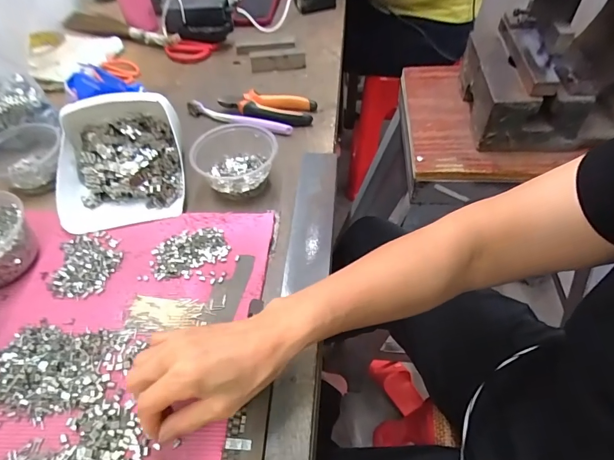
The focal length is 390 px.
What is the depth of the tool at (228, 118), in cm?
59.4
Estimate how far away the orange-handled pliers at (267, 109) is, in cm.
59.5
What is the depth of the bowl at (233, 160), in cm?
50.0
